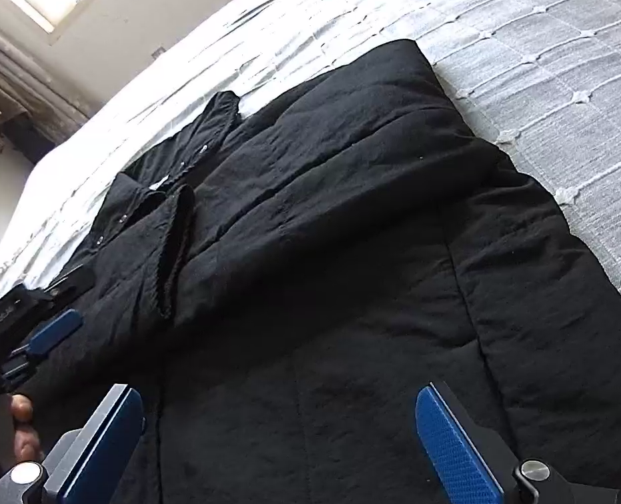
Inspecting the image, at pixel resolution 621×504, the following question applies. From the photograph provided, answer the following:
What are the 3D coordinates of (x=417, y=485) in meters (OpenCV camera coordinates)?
(0.048, 0.100, 0.154)

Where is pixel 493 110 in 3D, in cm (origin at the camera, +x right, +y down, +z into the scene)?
(14.3, -11.1, 28.8)

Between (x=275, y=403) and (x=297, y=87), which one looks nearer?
(x=275, y=403)

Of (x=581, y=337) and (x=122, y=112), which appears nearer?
(x=581, y=337)

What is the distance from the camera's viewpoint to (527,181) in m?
0.215

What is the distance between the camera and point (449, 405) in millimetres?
100

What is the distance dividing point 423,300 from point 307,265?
81 mm

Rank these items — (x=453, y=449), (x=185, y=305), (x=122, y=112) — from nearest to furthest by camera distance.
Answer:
(x=453, y=449), (x=185, y=305), (x=122, y=112)

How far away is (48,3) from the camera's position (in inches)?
70.06

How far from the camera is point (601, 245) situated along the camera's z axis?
18.7 cm

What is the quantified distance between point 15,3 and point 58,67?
21.27 inches

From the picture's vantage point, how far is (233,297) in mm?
267

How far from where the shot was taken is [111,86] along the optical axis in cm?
215.4

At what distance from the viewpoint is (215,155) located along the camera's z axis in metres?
0.426

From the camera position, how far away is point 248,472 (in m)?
0.203

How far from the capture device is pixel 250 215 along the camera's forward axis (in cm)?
29.1

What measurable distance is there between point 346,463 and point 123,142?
879mm

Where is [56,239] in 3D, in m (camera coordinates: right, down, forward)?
(-0.515, -0.034, 0.731)

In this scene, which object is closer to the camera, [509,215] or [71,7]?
[509,215]

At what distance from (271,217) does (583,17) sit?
0.355 meters

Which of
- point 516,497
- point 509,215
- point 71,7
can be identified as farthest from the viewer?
point 71,7

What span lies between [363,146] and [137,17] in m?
2.323
